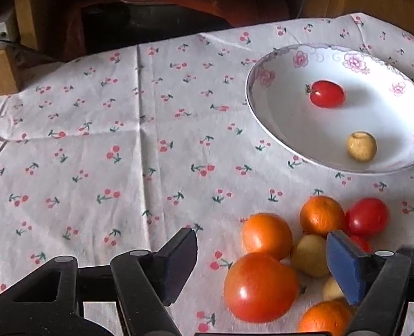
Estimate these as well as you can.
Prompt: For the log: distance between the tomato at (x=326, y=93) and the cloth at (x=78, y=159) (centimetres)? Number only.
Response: 23.1

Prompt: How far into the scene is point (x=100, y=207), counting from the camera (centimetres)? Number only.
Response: 25.6

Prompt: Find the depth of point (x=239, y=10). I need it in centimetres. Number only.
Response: 43.5

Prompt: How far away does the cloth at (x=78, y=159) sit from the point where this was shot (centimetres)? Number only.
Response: 28.8

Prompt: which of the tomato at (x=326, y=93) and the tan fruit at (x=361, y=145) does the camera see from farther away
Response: tomato

